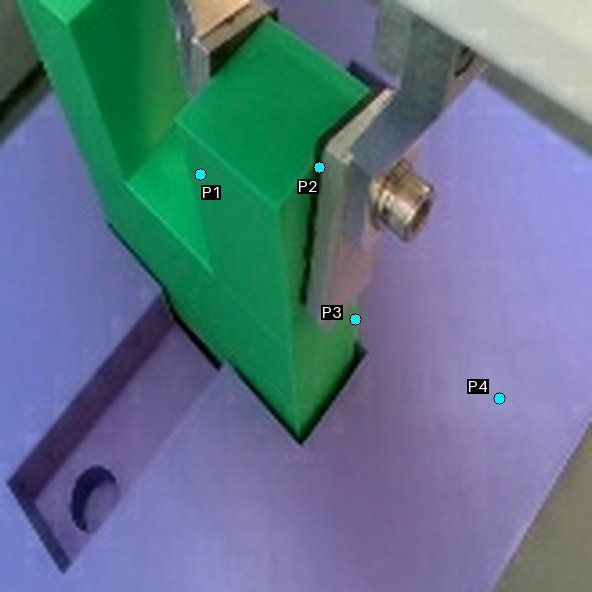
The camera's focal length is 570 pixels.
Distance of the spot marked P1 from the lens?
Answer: 13.0 centimeters
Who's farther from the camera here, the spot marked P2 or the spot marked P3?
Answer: the spot marked P3
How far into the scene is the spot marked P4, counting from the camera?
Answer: 18.4 centimeters
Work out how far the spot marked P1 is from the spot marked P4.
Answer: 11.2 centimeters
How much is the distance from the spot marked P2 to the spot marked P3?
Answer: 6.8 centimeters
